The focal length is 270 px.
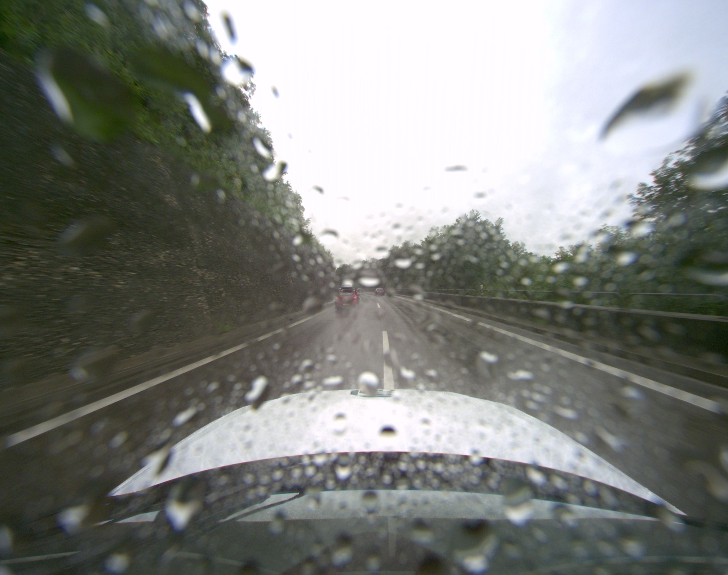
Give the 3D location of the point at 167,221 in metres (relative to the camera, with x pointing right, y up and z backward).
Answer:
(-6.15, 1.95, -8.31)

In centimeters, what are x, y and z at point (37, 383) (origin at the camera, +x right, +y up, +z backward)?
(-519, -150, -426)

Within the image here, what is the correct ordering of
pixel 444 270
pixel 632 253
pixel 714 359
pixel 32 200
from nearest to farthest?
pixel 714 359 < pixel 32 200 < pixel 632 253 < pixel 444 270

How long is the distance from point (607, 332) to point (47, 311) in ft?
38.3

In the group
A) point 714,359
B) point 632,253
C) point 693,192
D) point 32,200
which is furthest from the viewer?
point 632,253

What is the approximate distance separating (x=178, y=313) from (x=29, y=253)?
319 cm

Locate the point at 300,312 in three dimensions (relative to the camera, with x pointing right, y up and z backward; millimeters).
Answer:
(-4414, -1654, -17438)

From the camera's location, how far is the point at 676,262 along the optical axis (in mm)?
10233

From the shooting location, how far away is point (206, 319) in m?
8.60

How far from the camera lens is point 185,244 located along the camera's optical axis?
347 inches

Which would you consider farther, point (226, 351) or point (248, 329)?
point (248, 329)

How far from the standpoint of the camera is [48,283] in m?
4.85

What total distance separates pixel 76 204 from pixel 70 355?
10.4 feet

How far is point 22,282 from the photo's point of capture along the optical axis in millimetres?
4466

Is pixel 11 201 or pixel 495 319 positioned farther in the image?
pixel 495 319

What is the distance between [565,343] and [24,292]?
430 inches

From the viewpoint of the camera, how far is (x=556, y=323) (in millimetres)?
8670

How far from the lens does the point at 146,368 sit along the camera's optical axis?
5.39 m

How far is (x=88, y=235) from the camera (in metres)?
5.77

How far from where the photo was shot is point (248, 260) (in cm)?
1308

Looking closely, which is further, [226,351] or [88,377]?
[226,351]

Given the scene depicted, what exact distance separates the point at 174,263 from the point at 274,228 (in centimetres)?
1095

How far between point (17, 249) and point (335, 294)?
1490 centimetres
